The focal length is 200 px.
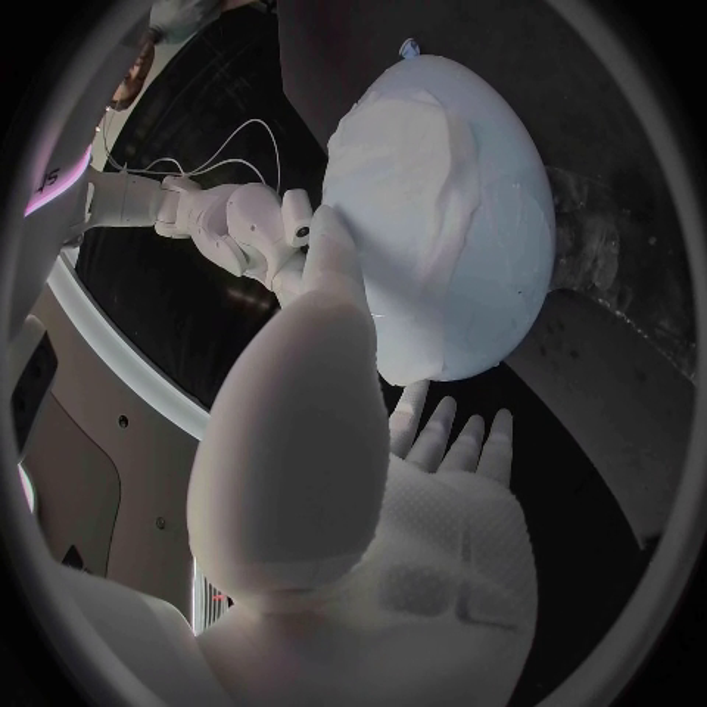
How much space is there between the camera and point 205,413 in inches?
54.68
